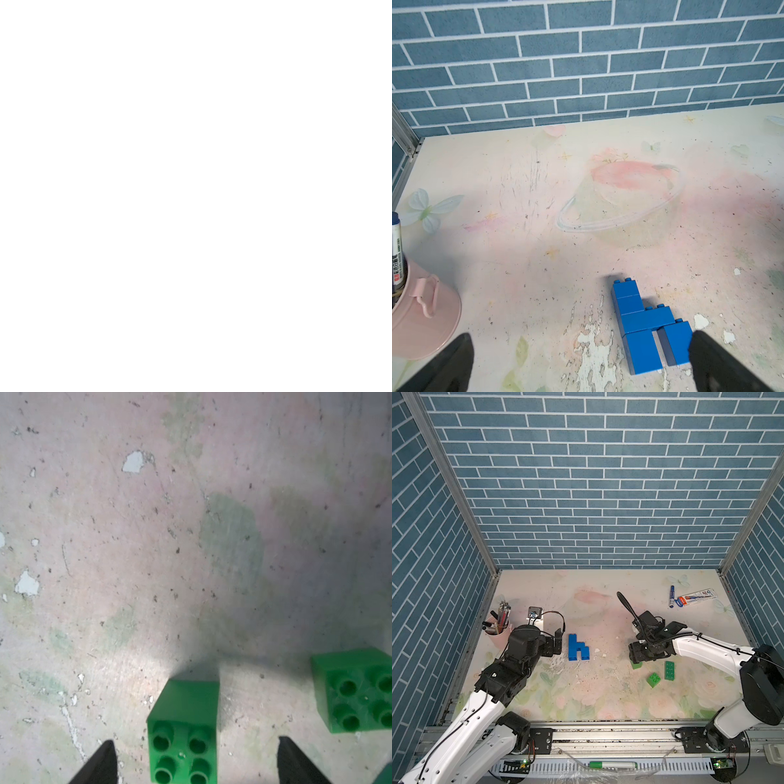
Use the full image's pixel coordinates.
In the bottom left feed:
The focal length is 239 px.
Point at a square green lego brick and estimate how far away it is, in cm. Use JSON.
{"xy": [185, 745], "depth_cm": 10.8}
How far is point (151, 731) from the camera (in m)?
0.110
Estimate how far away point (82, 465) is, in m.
0.132
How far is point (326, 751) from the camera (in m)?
0.137
